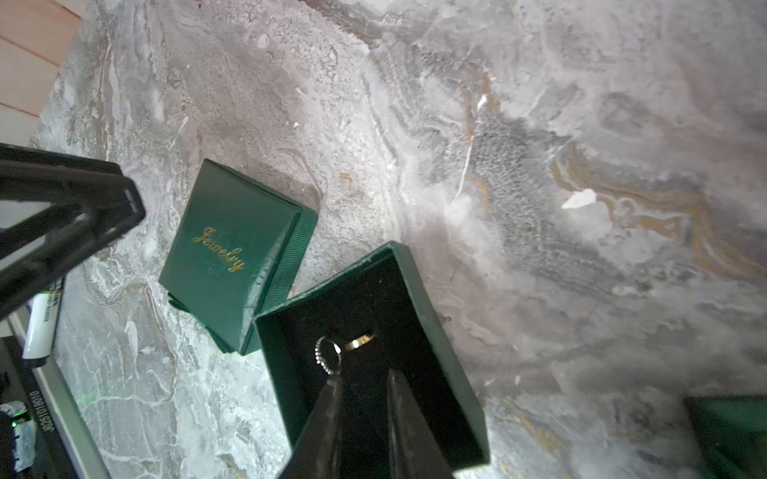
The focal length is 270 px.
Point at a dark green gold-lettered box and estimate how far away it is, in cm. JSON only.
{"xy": [243, 233], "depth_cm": 15.3}
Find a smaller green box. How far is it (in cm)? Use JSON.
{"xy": [374, 300], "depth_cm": 12.7}
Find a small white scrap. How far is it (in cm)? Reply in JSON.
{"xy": [581, 198], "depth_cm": 11.7}
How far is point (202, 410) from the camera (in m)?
0.18
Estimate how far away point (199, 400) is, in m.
0.18
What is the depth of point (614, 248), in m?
0.11
